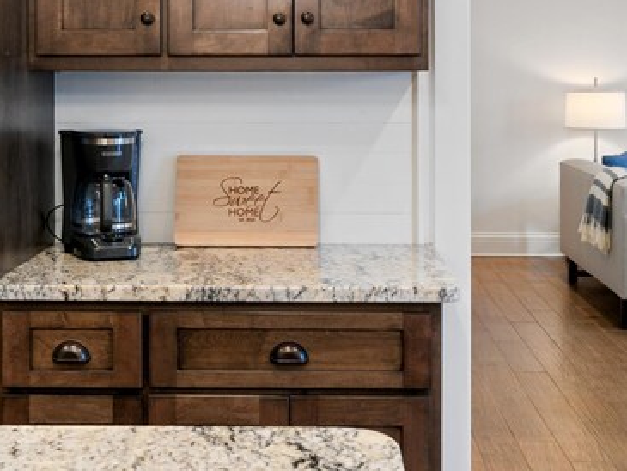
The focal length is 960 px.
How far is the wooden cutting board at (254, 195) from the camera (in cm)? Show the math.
Edges: (174, 200), (319, 200)
Real span ~ 39.9 cm
Span in the image = 319 - 174 = 145 px
Depth = focal length * real span / span in the image = 960 * 39.9 / 145 = 264.2 cm
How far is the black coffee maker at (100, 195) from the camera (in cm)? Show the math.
Edges: (100, 129), (100, 261)
Real span ~ 33.4 cm
Span in the image = 261 - 129 = 132 px
Depth = focal length * real span / span in the image = 960 * 33.4 / 132 = 242.9 cm
